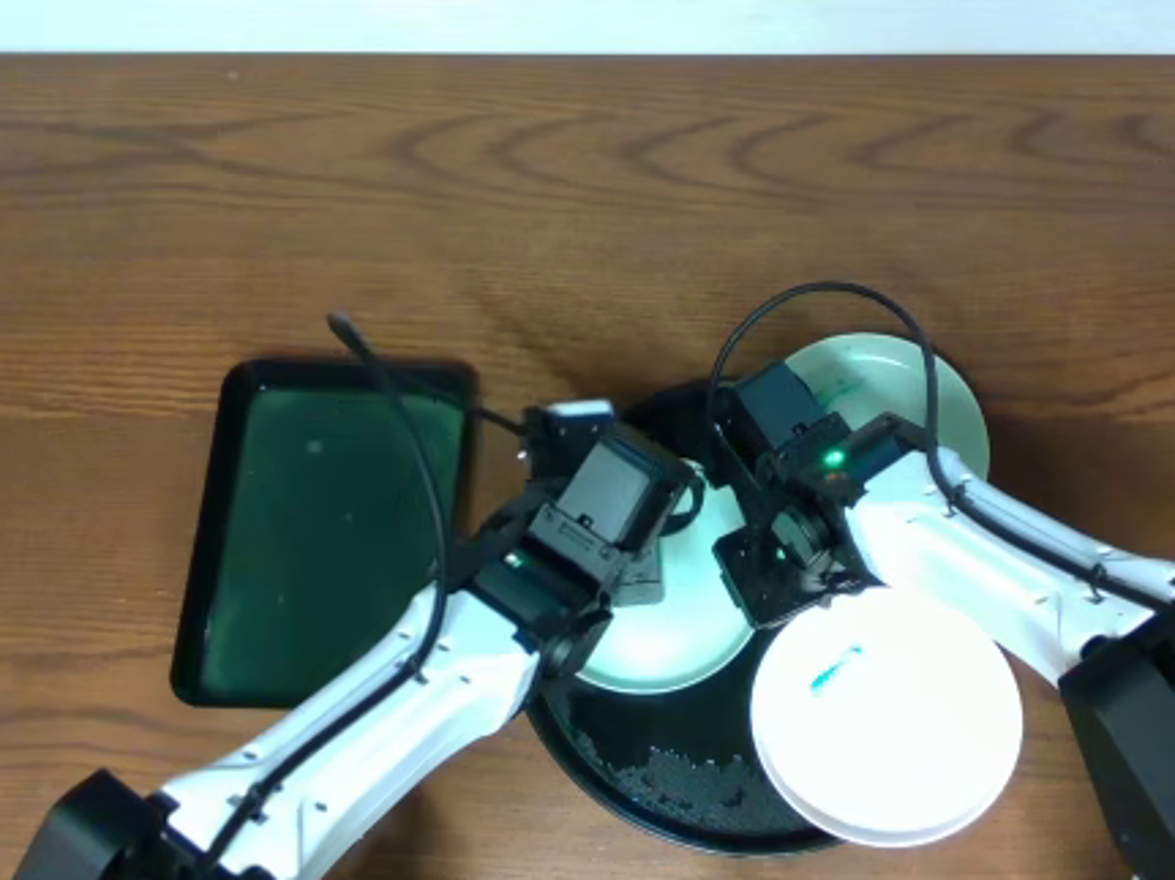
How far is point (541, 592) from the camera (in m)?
0.604
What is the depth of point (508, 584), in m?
0.600
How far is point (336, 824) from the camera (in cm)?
47.7
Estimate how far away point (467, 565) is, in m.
0.600
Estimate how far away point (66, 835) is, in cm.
42.9
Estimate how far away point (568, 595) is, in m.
0.611
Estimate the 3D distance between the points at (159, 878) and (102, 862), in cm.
3.7
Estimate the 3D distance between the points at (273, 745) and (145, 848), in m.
0.058
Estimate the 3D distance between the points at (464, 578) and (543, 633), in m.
0.047
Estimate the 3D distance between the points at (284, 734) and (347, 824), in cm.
4.3
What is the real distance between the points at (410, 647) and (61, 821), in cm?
16.1
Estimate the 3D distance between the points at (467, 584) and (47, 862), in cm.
21.8
